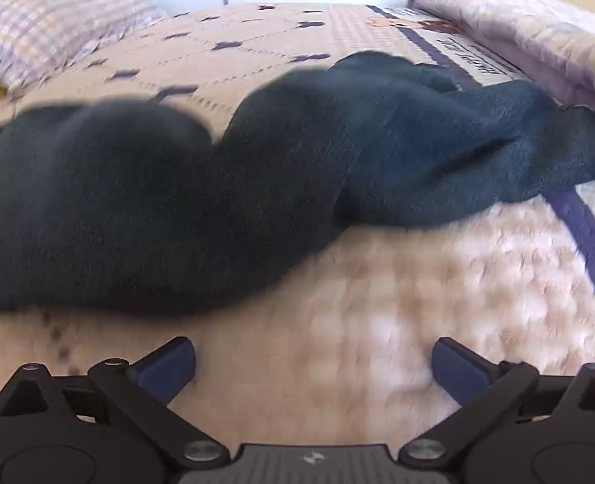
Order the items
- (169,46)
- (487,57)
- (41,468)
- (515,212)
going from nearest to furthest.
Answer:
(41,468), (515,212), (487,57), (169,46)

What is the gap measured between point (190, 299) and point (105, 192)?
0.186 feet

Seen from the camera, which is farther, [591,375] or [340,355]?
[340,355]

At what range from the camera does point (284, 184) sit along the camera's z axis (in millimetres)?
163

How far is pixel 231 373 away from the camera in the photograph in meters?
0.133

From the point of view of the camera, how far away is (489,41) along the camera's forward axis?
0.499 metres

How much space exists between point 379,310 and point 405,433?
5.5cm

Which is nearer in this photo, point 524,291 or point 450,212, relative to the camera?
point 524,291

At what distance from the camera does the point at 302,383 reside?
12.8 cm

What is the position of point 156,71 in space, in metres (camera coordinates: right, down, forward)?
(-0.231, -0.275, 0.540)

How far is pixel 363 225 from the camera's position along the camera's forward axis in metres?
0.194

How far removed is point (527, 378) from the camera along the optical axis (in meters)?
0.072

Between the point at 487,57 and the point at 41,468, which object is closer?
the point at 41,468

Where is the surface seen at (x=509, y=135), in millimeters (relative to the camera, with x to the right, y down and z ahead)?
(148, -76, 229)

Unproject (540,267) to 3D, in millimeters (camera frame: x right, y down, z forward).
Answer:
(121, 12, 162)

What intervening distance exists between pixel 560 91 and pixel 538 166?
20.7 cm

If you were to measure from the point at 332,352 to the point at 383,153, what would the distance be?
10.4 cm

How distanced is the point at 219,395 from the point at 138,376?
0.047 meters

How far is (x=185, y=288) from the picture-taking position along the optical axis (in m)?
0.146

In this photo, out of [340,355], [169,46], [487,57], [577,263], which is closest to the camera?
[340,355]

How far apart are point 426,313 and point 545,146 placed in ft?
0.577

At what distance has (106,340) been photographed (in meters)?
0.144

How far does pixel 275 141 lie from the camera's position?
166 mm
